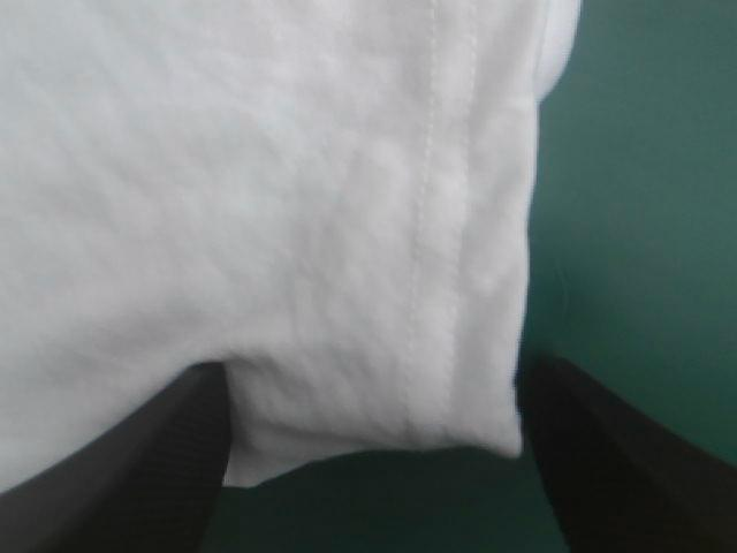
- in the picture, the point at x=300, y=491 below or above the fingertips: below
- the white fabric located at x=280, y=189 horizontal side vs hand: left
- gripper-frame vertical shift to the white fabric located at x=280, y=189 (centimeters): up by 4.5
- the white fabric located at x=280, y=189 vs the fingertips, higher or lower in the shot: higher
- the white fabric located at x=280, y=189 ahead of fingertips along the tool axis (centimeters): 0.6
